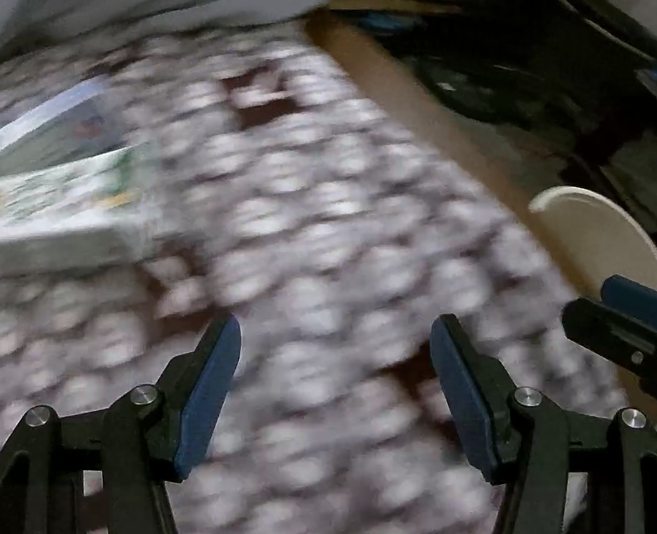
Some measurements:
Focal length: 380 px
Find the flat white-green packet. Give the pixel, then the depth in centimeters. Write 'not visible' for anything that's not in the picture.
(53, 206), 14.9 centimeters

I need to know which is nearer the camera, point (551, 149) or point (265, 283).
Point (265, 283)

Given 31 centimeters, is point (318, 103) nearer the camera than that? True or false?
True

